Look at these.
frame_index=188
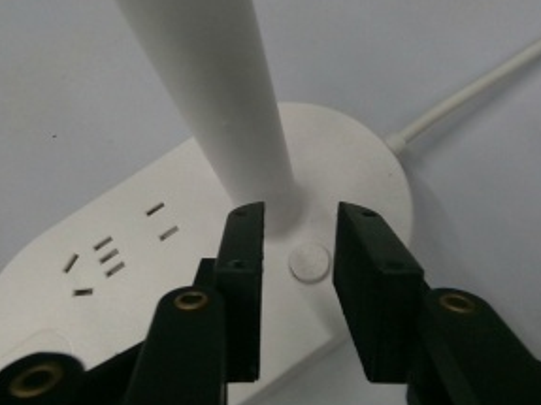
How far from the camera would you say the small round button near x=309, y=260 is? About 14.2 centimeters
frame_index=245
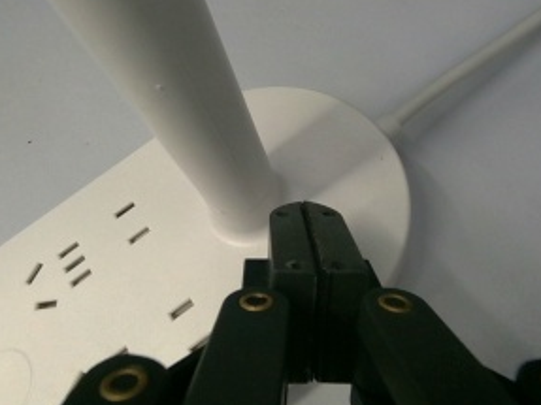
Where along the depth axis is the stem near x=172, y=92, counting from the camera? About 7.5 centimeters
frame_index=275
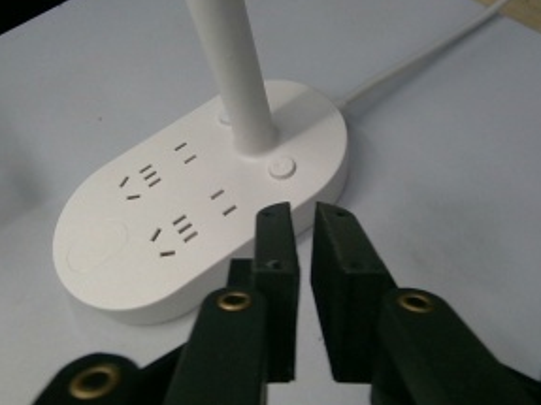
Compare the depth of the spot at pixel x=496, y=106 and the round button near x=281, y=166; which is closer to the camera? The round button near x=281, y=166
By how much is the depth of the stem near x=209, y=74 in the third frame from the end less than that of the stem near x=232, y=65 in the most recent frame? 10.1 centimeters
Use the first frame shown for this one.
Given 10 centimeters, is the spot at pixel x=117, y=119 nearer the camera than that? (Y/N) N
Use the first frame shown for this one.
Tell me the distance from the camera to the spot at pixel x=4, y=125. About 24.0 centimeters
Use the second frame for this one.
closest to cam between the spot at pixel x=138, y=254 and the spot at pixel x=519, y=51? The spot at pixel x=138, y=254
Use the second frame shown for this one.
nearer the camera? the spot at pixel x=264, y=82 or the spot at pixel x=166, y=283 The spot at pixel x=166, y=283
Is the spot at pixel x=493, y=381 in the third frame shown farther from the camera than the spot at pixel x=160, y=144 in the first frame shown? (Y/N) N
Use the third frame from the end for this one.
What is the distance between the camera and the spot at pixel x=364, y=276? About 8.1 centimeters
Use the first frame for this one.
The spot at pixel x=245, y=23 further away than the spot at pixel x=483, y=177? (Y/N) N
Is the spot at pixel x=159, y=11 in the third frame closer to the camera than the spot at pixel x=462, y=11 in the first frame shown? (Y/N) N
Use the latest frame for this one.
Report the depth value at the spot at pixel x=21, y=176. About 29.6 centimeters
